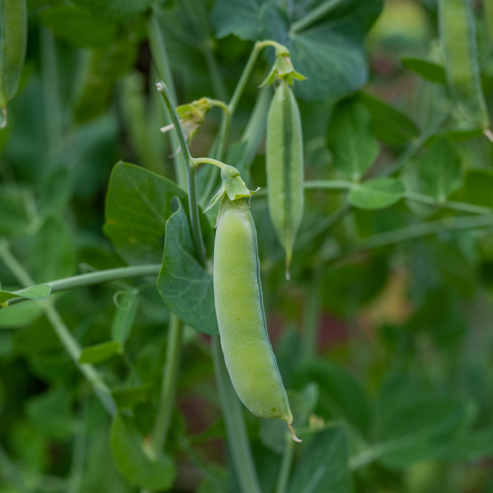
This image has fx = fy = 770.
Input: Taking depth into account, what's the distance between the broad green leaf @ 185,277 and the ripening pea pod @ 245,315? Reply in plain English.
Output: Roughly 4.0 centimeters in a straight line.
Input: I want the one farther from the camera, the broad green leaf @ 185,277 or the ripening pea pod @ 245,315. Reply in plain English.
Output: That would be the broad green leaf.
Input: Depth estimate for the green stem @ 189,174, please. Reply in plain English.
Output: Depth: 22.6 centimeters.
